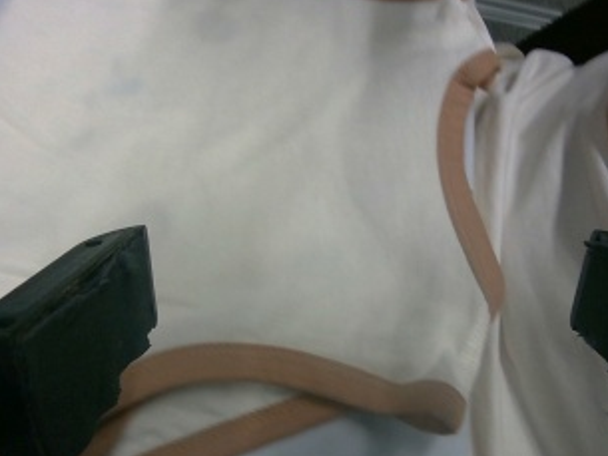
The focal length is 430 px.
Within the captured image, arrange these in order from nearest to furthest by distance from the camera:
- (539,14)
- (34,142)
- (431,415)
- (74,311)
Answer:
1. (74,311)
2. (431,415)
3. (34,142)
4. (539,14)

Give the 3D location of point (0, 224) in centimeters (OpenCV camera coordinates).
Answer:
(-11.3, -0.1, 16.5)

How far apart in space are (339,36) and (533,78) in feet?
0.437

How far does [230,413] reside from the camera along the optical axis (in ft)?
0.457

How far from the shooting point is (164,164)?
17.9 cm

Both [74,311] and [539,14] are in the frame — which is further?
[539,14]

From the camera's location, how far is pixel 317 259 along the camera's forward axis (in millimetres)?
162

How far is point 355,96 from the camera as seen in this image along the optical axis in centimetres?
19.8

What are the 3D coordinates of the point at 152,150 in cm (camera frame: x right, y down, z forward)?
(-6.2, -3.2, 18.2)

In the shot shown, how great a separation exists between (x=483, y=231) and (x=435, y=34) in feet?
0.375

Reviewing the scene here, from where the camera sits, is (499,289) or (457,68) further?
(457,68)

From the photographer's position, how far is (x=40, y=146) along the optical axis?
0.593 ft

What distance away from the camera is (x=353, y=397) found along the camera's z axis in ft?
0.463

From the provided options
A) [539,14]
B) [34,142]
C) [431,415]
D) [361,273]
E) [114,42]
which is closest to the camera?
[431,415]

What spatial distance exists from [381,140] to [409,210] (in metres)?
0.035

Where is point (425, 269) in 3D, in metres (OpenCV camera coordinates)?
(0.046, 0.016, 0.161)

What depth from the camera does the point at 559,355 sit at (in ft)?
0.550

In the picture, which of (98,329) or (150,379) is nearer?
(98,329)

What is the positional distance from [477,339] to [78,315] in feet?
0.432

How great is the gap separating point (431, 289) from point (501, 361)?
5.8 centimetres

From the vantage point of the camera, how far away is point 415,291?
157mm

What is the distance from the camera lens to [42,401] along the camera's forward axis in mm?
62

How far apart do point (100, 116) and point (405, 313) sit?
15.0cm
